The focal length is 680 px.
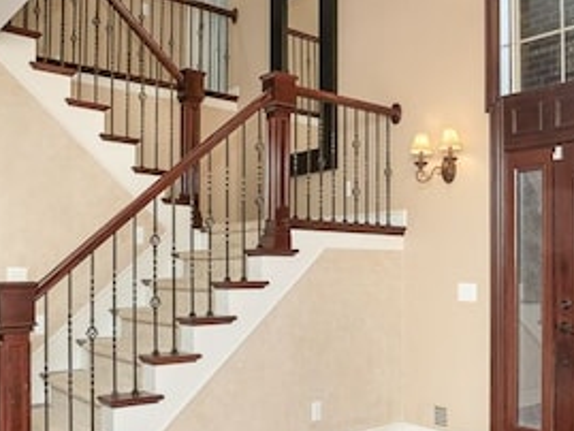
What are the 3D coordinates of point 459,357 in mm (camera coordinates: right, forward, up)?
(1251, 4715, -1023)

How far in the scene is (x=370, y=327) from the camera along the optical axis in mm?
4957

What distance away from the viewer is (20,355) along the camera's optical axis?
364 cm

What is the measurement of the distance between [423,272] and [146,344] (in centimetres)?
203

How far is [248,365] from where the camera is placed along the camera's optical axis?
14.2 feet

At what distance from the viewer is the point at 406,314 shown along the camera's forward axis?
16.8 ft

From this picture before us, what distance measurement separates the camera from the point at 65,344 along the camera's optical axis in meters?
5.27

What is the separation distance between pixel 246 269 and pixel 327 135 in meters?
1.90

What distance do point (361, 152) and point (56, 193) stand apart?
235cm

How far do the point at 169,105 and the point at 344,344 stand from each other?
9.91ft

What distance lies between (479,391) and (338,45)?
3.23 metres

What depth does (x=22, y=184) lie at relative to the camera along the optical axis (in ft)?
16.8

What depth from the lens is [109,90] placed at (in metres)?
6.17

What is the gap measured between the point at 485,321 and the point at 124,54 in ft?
15.7

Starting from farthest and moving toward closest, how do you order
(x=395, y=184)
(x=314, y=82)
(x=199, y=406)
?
(x=314, y=82) > (x=395, y=184) > (x=199, y=406)

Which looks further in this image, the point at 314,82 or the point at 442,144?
the point at 314,82

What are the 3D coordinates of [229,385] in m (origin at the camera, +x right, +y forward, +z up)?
(-0.34, 4.25, -1.05)

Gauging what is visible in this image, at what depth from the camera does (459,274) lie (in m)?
4.74

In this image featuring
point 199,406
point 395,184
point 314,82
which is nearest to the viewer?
point 199,406

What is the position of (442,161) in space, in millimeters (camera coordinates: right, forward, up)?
(1151, 4867, 396)

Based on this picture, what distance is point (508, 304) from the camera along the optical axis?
438 cm

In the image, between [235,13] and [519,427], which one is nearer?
[519,427]
